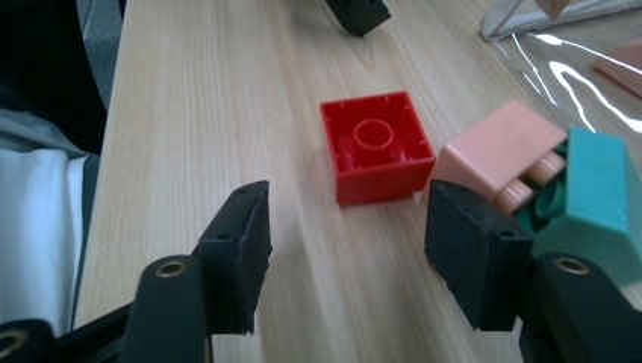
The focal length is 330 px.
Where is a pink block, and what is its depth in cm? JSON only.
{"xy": [503, 148], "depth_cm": 9.2}
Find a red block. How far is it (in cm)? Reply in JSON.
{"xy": [374, 148], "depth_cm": 10.6}
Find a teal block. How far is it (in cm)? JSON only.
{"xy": [598, 197], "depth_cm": 8.2}
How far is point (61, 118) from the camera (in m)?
0.32
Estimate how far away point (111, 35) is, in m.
1.00
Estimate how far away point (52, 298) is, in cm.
15.0
